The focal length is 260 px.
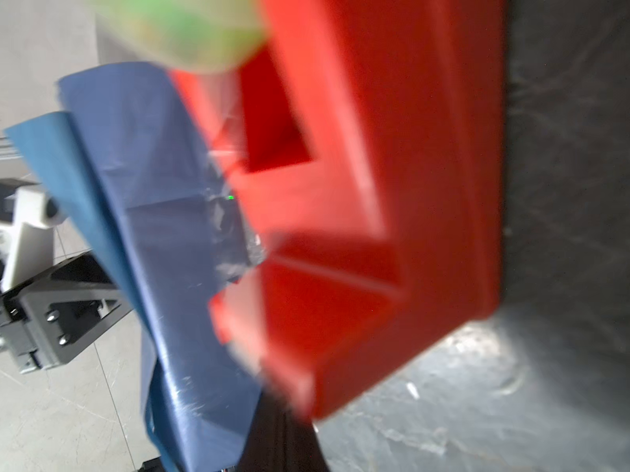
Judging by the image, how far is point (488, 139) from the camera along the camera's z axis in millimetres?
63

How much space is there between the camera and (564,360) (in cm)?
7.8

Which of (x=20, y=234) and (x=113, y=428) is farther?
(x=113, y=428)

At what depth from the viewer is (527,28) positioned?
0.218 feet

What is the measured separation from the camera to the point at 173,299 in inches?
6.40

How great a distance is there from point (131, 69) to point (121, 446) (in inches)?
34.64

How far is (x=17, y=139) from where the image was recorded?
0.12 meters

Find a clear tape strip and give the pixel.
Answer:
(234,236)

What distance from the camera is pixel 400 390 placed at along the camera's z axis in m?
0.12

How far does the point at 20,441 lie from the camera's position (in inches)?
20.60

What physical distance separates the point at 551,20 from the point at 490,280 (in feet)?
0.18

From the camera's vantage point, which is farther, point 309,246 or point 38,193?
point 38,193

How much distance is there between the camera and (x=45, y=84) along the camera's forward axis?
0.49 metres

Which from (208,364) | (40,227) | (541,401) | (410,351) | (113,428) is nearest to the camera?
(410,351)

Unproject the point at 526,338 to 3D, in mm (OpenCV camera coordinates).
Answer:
(59, 27, 83)

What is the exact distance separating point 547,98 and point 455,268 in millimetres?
42

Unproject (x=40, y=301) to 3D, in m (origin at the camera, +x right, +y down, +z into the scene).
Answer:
(-0.214, 0.047, 0.182)

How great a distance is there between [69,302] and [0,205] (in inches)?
3.68
